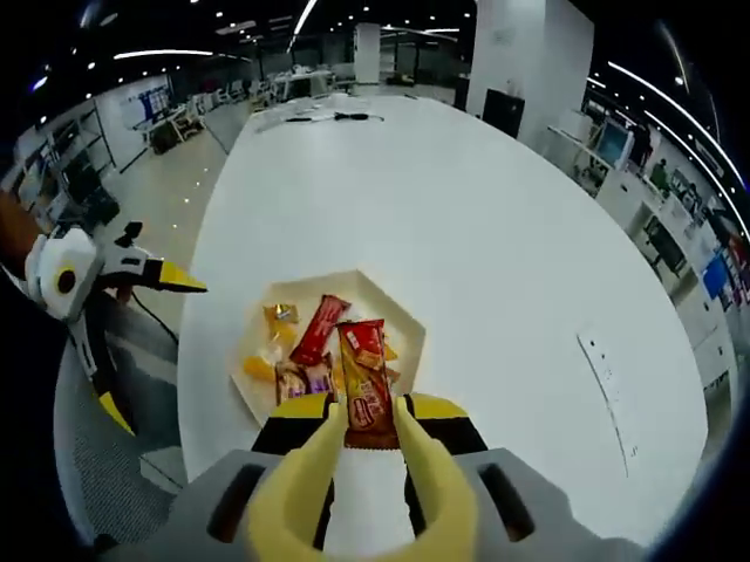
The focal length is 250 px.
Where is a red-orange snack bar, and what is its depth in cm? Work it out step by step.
Pixel: (365, 392)
Edges: (343, 388), (389, 384)
Span in pixels = √((389 − 343)² + (388 − 384)²) = 46 px
True span ≈ 2.6 cm
Distance = focal length × true span ÷ span in pixels = 250 × 2.6 ÷ 46 = 14.1 cm
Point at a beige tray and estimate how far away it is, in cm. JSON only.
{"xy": [401, 313], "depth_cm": 27.8}
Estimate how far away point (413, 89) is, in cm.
403.4
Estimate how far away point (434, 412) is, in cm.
8.5
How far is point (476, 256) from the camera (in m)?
0.38
